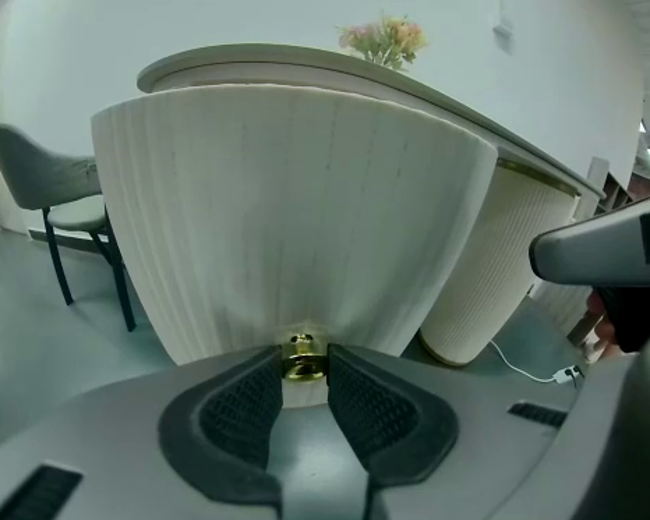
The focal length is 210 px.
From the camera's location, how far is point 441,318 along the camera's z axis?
2.519 feet

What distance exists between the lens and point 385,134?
66 mm

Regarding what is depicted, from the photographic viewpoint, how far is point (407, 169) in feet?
0.253

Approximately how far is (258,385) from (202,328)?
0.048 m

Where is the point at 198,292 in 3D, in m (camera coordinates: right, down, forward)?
(-0.064, 0.017, 0.096)

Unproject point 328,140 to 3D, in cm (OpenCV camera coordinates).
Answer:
(0.2, -4.1, 6.6)

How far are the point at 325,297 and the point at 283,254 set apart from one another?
30 millimetres

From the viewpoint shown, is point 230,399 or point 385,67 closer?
point 230,399

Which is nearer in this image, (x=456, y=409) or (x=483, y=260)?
(x=456, y=409)

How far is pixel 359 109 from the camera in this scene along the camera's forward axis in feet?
0.200

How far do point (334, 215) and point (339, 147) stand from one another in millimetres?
26

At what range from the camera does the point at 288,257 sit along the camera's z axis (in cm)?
9.0

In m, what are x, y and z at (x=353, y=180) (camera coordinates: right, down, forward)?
(0.011, -0.030, 0.076)

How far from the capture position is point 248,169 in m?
0.071

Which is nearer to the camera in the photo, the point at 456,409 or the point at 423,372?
the point at 456,409

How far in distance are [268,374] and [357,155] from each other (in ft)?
0.326

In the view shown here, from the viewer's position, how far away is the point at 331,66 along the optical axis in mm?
159

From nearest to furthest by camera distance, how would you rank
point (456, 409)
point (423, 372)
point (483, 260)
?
point (456, 409), point (423, 372), point (483, 260)

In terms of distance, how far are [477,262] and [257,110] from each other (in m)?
0.776

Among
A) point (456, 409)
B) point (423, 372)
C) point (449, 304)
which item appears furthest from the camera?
point (449, 304)

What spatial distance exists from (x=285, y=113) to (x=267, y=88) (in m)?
0.011

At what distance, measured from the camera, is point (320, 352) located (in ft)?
0.337

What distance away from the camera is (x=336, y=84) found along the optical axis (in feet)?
0.581
